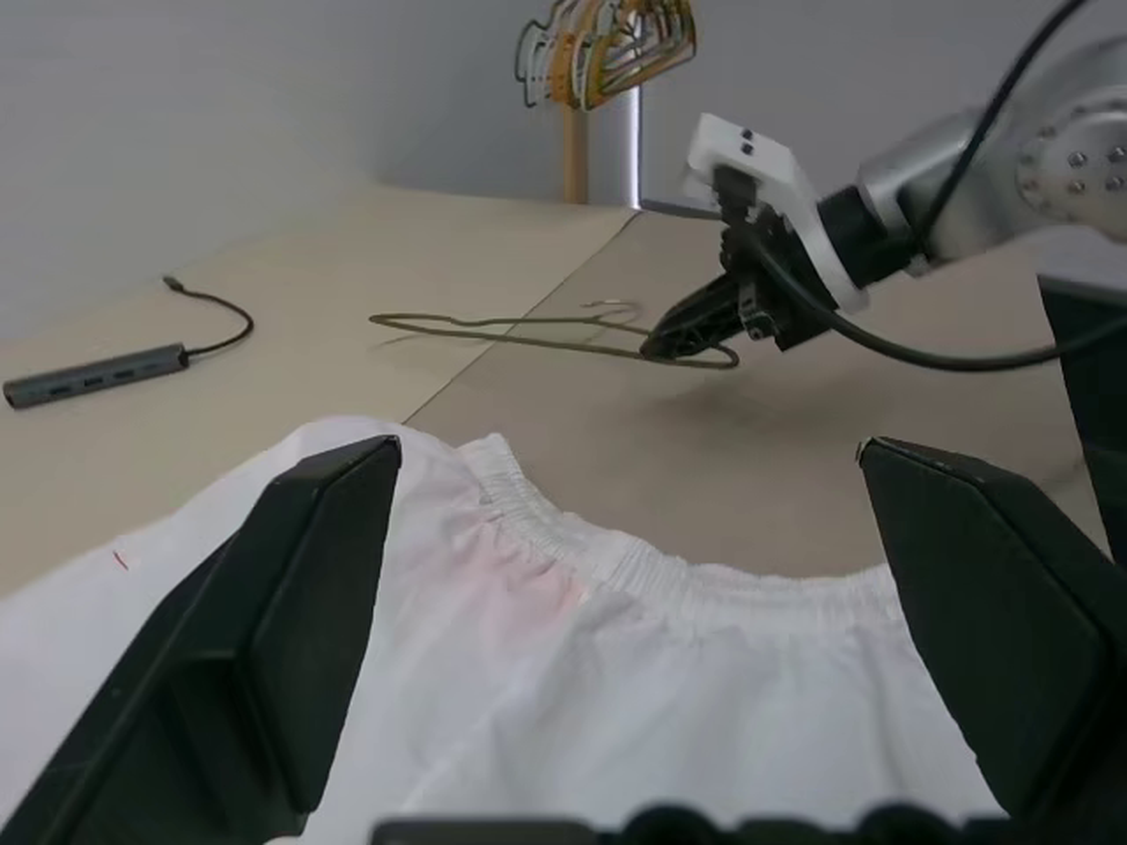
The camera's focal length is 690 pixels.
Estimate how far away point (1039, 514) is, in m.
0.072
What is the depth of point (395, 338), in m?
0.531
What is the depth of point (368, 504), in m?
0.091
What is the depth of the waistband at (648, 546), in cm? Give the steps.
Physical size ≈ 18.1 cm
Edges: (485, 492), (884, 626)
Size in pixels = √((884 − 485)² + (626 − 492)²) = 421 px
Depth = focal length × physical size ÷ size in pixels = 690 × 18.1 ÷ 421 = 29.7 cm
